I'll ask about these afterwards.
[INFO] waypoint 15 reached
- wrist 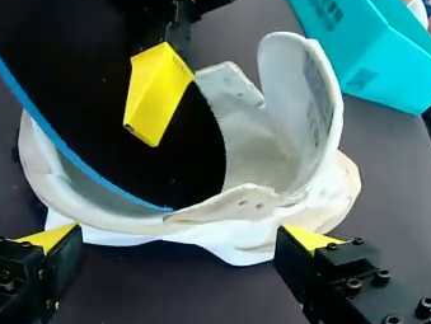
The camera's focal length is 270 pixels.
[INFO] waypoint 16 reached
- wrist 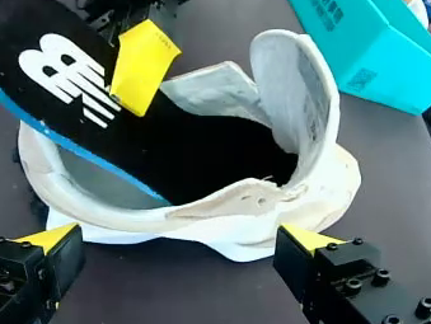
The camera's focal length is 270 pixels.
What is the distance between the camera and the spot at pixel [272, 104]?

About 6.2 inches

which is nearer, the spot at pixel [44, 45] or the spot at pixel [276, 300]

The spot at pixel [44, 45]

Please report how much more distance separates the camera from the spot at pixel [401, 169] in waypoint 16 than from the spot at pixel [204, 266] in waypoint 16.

About 6.1 inches

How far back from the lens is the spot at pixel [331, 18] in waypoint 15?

About 14.2 inches

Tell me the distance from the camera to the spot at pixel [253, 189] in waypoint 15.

About 4.7 inches

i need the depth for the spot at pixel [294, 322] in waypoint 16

About 8.4 inches

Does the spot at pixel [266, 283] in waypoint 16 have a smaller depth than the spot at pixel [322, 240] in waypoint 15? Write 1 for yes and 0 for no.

0

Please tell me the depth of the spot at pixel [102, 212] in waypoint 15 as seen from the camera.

About 4.7 inches

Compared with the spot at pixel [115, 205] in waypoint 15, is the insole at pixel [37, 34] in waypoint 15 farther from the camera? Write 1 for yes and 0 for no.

0

